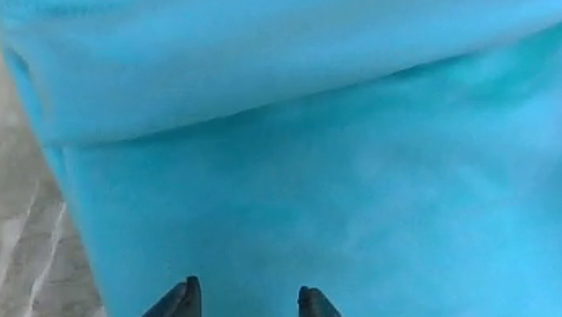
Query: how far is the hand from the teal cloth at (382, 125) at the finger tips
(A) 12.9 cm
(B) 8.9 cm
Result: B
